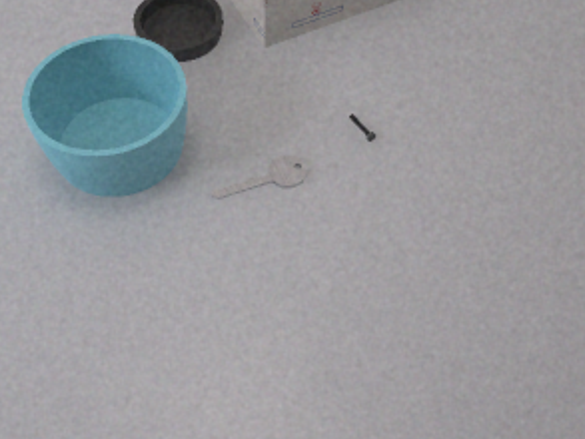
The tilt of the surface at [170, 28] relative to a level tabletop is 0 deg.
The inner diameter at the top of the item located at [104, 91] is 7.6 centimetres.
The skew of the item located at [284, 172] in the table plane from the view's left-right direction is 31 deg.
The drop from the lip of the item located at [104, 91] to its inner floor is 4.2 centimetres.
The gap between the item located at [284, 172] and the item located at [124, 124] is 2.6 centimetres.
